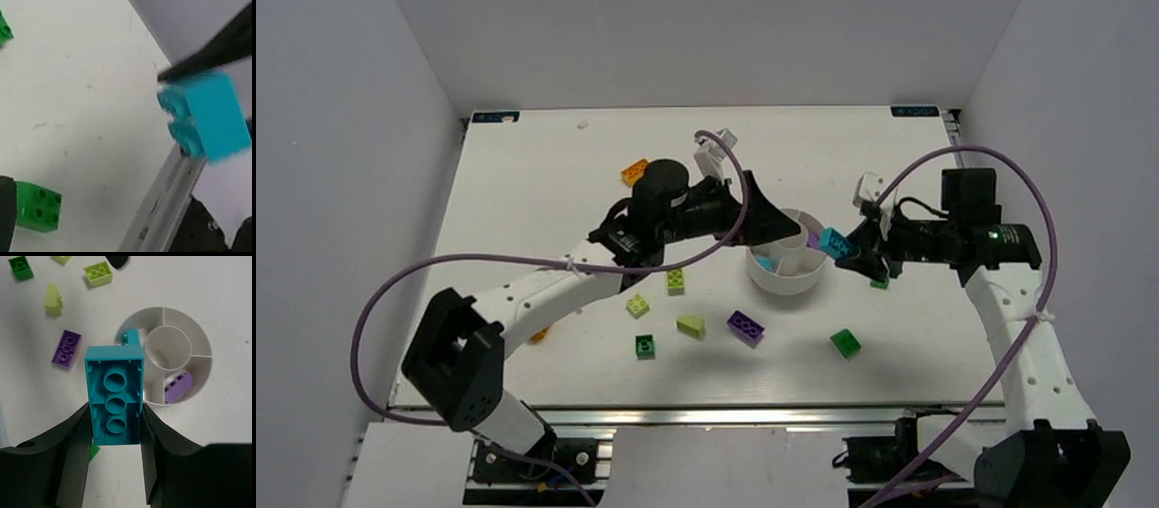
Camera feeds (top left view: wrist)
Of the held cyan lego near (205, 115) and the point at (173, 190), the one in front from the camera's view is the held cyan lego near (205, 115).
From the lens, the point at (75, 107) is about 50.6 cm away.
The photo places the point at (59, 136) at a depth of 47.9 cm.
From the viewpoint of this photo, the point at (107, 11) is 58.5 cm away.
